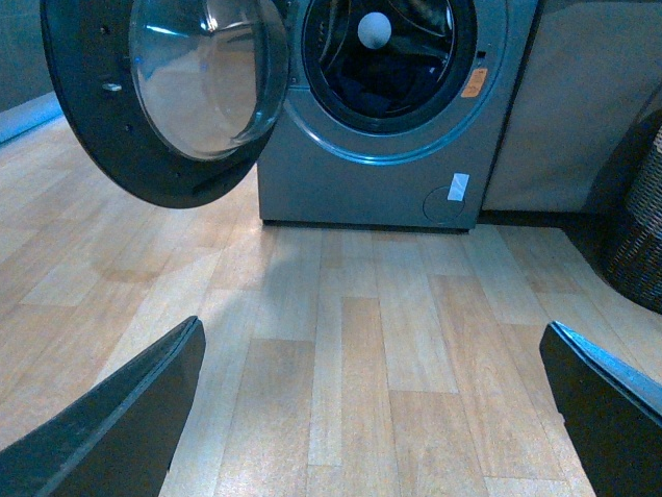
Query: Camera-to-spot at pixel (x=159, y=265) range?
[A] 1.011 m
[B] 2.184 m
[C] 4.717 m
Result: A
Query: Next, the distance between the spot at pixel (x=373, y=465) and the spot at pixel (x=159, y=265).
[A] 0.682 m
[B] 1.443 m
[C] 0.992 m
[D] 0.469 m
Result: A
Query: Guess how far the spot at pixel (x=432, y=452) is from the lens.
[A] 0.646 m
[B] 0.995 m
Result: A
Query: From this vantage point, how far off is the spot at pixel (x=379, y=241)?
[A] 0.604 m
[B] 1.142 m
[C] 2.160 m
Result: B
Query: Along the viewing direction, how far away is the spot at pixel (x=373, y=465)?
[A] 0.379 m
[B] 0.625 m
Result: B
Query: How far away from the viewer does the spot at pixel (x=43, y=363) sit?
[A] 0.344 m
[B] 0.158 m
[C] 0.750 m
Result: C
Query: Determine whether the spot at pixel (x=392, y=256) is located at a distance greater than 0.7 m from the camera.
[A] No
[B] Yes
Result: B
